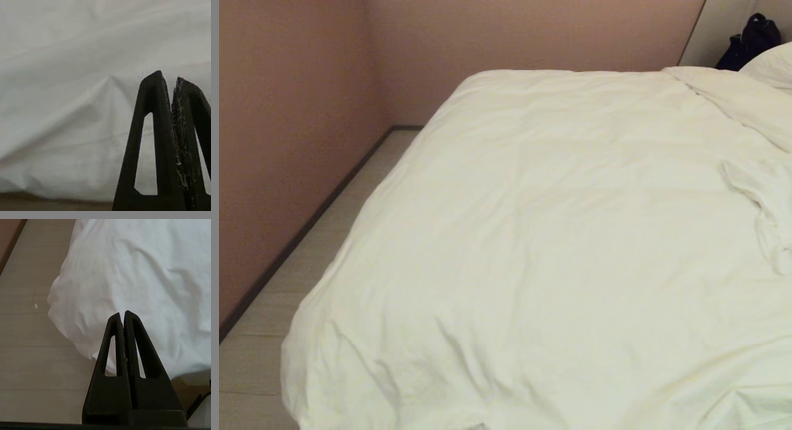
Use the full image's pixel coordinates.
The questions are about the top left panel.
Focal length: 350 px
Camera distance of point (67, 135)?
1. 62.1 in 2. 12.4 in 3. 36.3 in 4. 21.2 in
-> 2
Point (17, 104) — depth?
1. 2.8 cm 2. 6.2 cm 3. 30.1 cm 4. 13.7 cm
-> 3
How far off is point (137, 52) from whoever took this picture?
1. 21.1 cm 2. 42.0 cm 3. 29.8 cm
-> 3
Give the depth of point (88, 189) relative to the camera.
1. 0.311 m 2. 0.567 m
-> 1
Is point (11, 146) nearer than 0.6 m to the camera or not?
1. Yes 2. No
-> 1
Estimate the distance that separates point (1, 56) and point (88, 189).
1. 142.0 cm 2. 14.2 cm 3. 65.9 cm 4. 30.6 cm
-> 2
